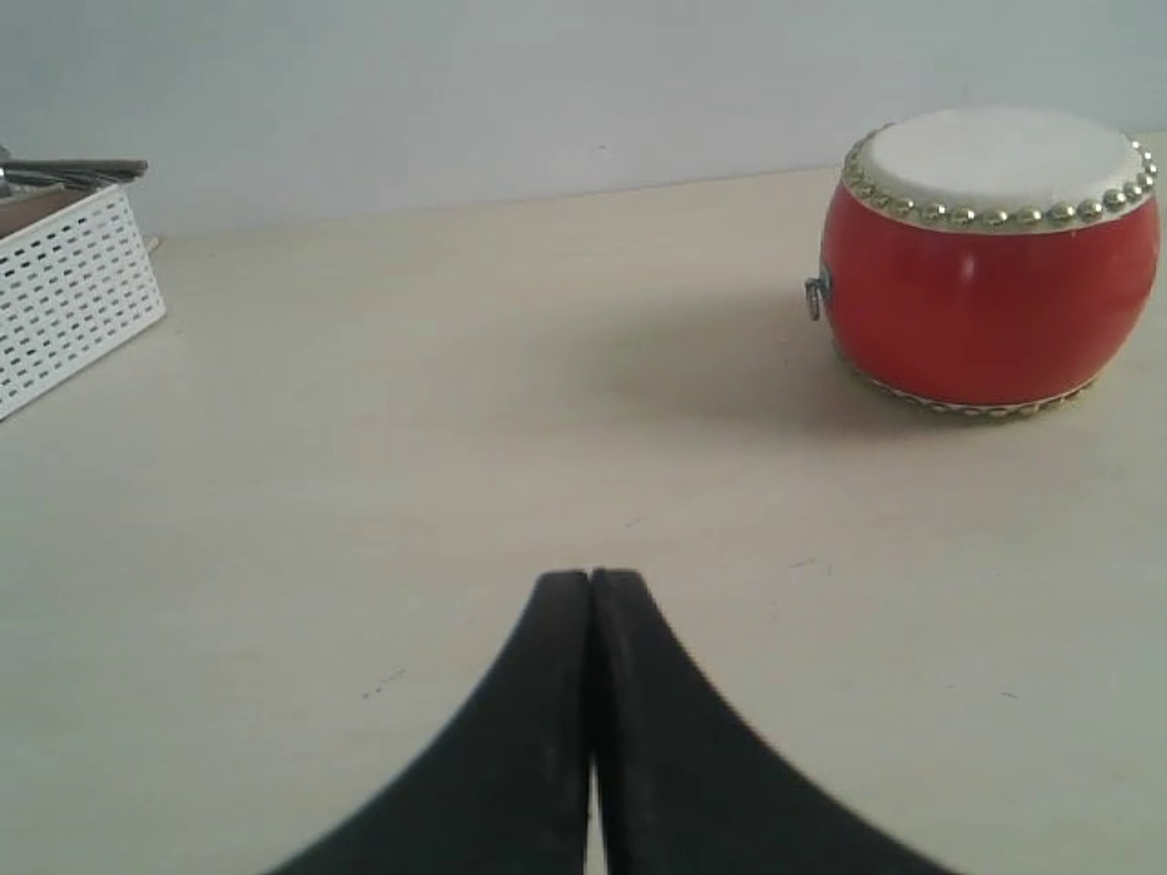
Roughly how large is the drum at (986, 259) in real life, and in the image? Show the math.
Real span: about 14.1 cm
Edge pixels: (943, 409), (1030, 109)
Span in the image = sqrt((1030 - 943)^2 + (409 - 109)^2) = 312 px
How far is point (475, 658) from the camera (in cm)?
33.2
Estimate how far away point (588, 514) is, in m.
0.386
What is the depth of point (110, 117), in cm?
65.1
